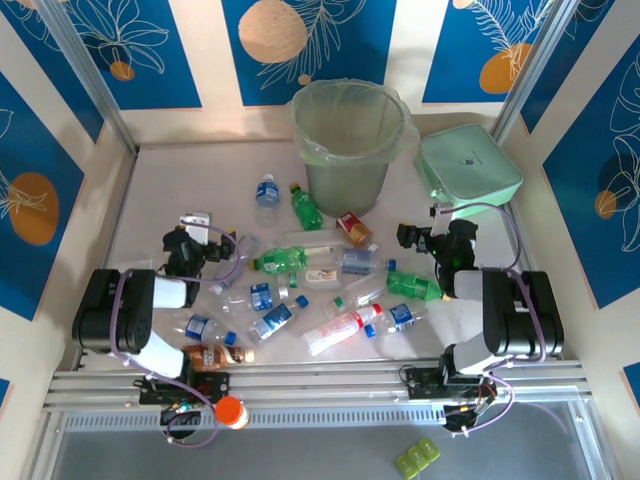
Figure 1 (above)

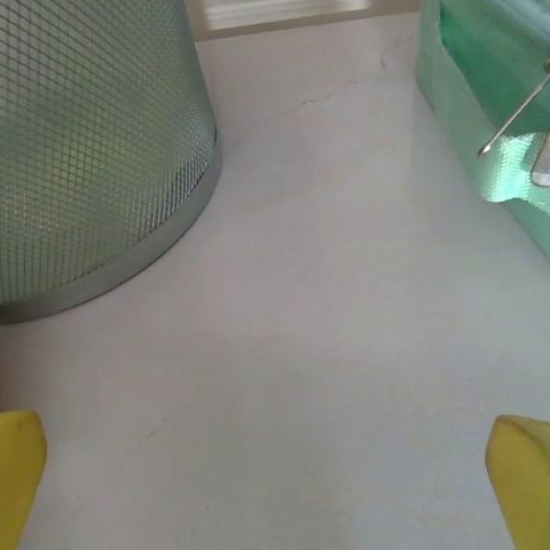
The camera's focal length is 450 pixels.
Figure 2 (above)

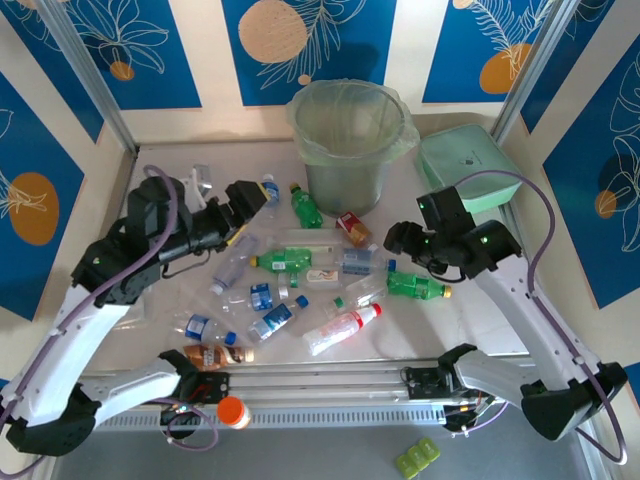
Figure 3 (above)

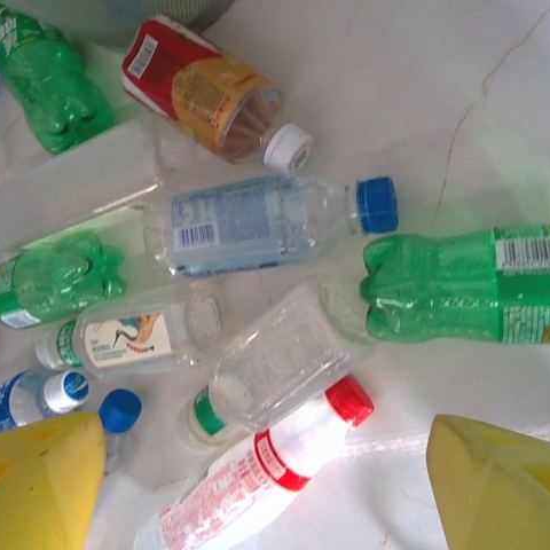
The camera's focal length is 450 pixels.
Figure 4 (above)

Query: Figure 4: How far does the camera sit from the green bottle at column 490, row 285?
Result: Looks like 21.3 centimeters.
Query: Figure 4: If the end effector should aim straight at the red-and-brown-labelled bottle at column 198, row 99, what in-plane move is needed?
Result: Jog 4.1 centimeters left and 4.5 centimeters up.
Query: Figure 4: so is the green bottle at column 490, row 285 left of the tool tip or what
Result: No
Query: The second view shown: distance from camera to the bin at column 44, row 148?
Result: Approximately 16.9 centimeters.
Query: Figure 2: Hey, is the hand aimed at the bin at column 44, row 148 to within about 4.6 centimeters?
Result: No
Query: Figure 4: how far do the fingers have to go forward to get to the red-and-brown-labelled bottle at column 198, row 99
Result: 22.2 centimeters in the pointing direction.
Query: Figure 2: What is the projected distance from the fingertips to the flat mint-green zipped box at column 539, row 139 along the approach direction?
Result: Close to 9.2 centimeters.
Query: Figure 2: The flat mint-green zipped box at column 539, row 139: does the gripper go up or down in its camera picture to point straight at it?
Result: Shift up.
